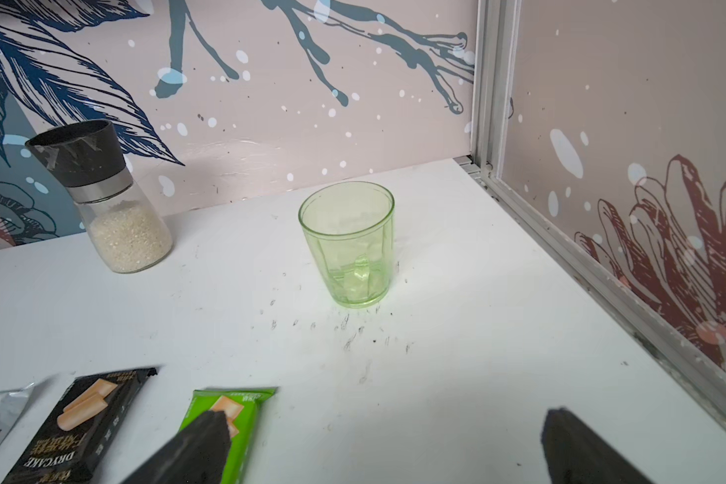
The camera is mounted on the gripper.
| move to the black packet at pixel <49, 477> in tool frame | left 7.3 inches; down 4.2 inches; forward 1.8 inches |
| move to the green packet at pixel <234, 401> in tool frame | left 3.7 inches; down 3.5 inches; forward 3.1 inches |
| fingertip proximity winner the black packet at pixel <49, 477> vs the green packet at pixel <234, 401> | the green packet |
